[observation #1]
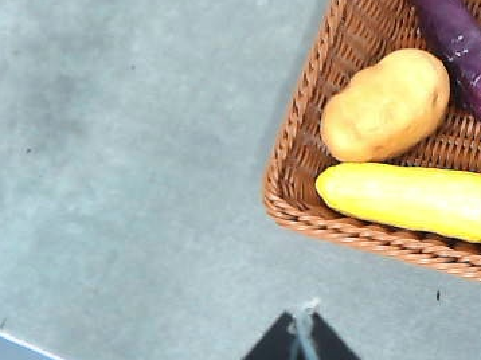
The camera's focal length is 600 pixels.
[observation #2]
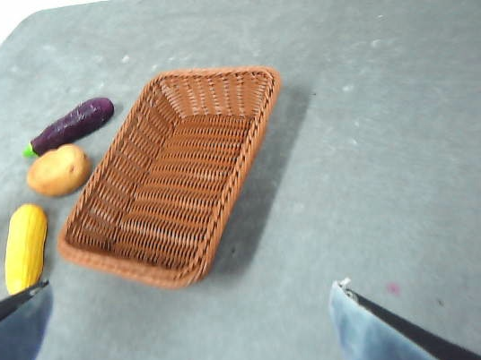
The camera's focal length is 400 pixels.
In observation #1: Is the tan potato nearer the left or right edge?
right
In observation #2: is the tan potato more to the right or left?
left
